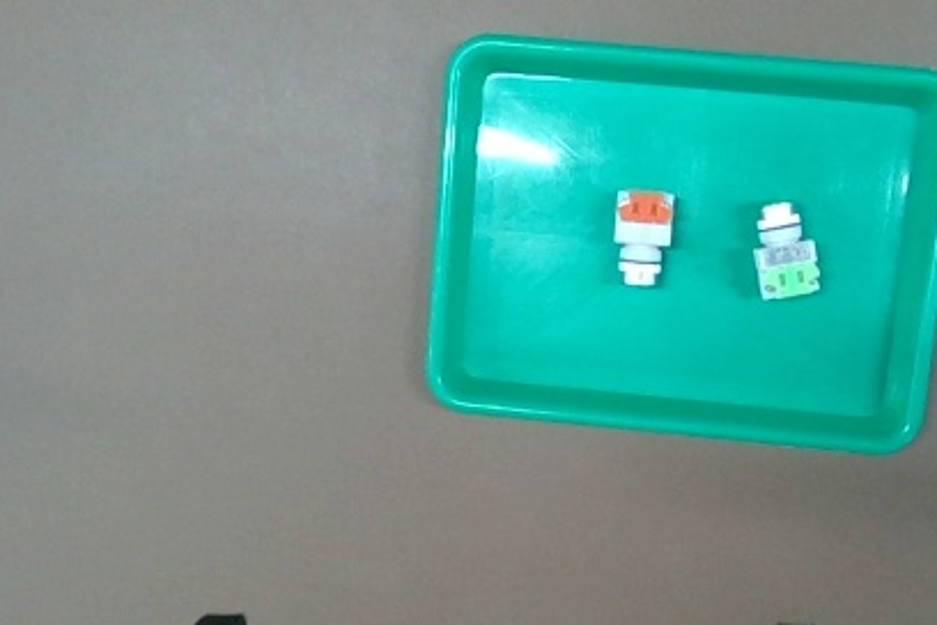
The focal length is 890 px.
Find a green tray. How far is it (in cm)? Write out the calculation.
Location: (556, 122)
Edge pixels: (678, 434), (710, 54)
Size in pixels = sqrt((710 - 678)^2 + (434 - 54)^2) = 381 px
True size: about 25.2 cm
Distance = focal length * true size / size in pixels = 890 * 25.2 / 381 = 58.9 cm
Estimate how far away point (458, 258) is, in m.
0.617
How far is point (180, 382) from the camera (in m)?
0.648
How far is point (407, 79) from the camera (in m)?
0.608
